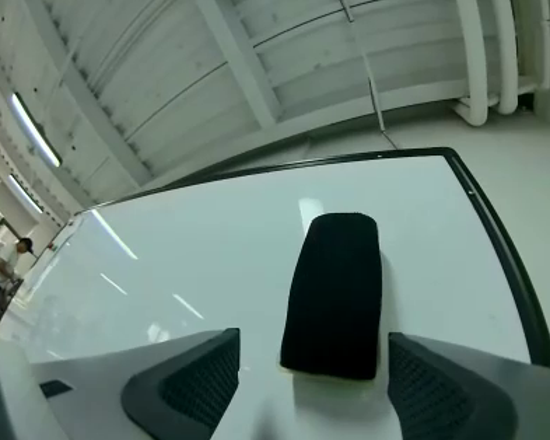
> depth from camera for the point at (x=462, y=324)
9.6 centimetres from the camera.
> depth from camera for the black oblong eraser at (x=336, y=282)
12.2 centimetres from the camera.
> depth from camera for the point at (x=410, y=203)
18.6 centimetres from the camera.
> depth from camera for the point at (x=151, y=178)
230.7 centimetres from the camera.
